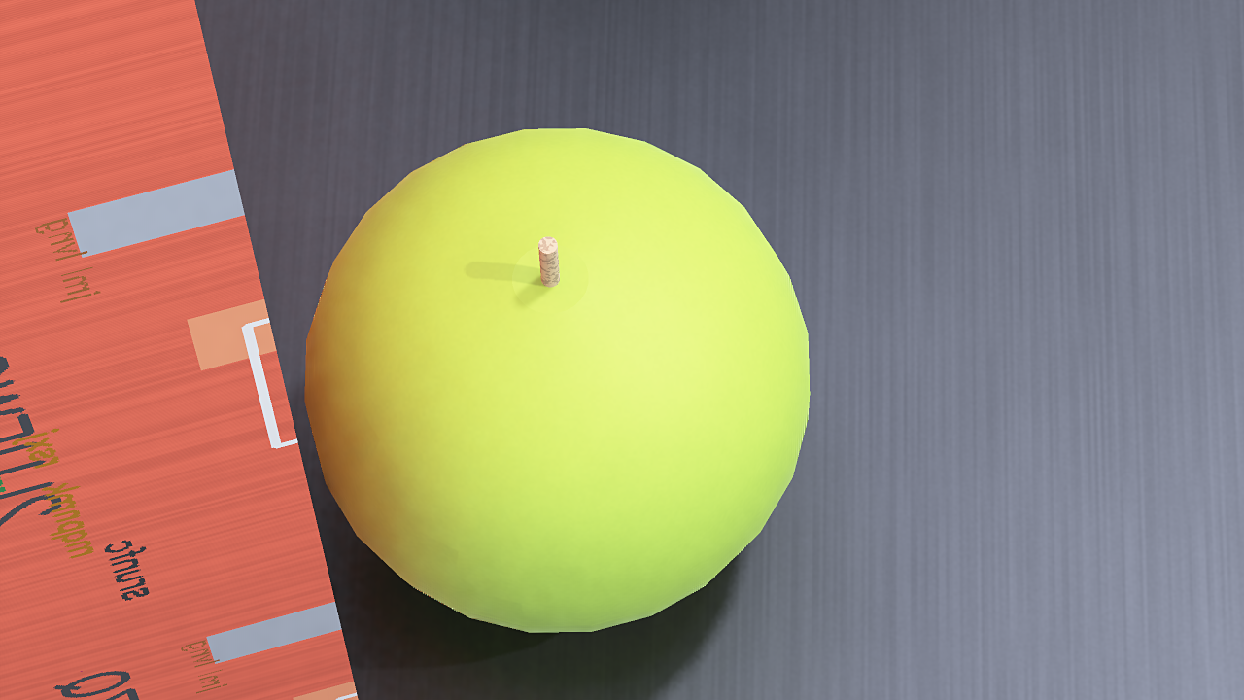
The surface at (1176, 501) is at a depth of 56.5 cm.
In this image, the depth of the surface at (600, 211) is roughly 51.5 cm.
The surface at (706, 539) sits 52.0 cm from the camera.
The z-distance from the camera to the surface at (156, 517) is 45.6 cm.
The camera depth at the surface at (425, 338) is 51.0 cm.
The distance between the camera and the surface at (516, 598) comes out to 52.0 cm.
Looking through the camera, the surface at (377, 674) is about 55.6 cm away.
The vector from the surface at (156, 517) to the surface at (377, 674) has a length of 10.6 cm.
